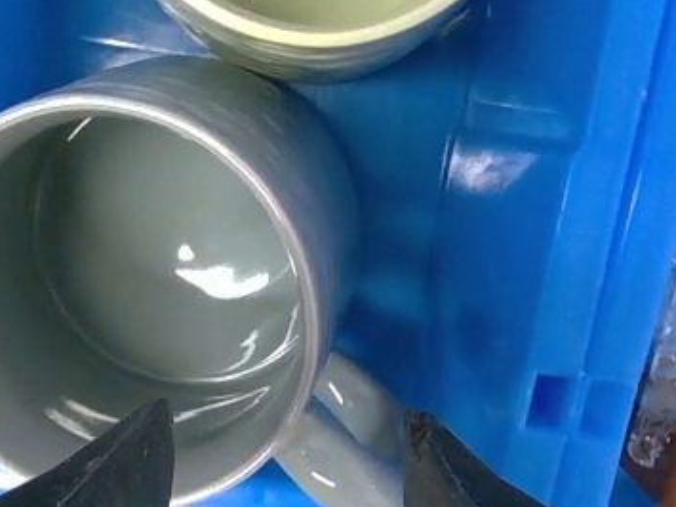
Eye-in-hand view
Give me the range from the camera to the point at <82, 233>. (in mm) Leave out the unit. 242
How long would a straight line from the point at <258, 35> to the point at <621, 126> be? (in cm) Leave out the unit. 6.9
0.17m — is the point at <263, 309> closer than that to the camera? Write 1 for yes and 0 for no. 0
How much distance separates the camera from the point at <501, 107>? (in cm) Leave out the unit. 20.0
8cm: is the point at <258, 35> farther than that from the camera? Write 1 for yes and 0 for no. 1
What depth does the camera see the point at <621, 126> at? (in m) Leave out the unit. 0.148
